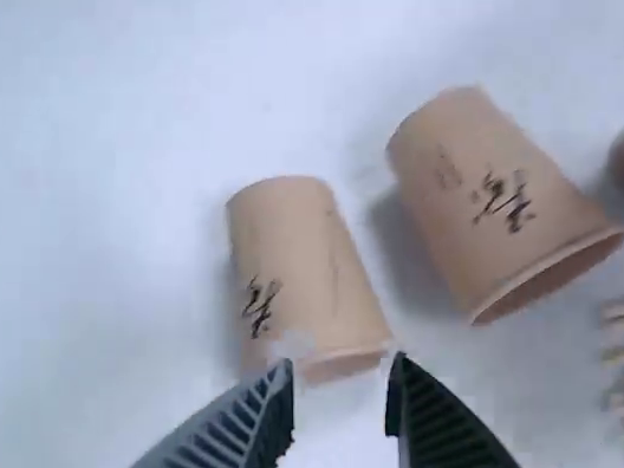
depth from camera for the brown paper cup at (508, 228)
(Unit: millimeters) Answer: Roughly 191 millimeters.
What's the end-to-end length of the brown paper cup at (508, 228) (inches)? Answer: Roughly 4 inches.
